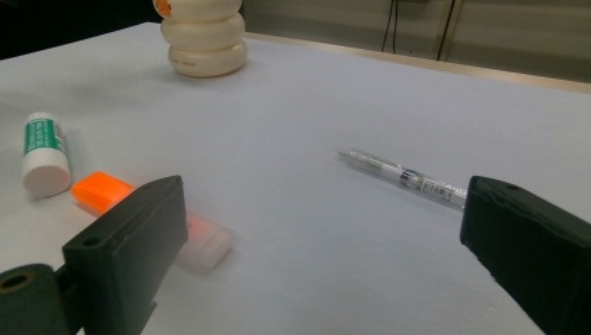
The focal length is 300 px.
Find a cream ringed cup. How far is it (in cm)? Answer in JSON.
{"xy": [204, 36], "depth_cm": 34.4}
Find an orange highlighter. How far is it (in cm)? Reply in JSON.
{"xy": [103, 193], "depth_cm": 19.1}
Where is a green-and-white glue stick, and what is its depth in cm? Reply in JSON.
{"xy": [43, 151], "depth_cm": 21.4}
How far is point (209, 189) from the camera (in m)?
0.21
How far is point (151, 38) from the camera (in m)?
0.52
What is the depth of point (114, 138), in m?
0.27
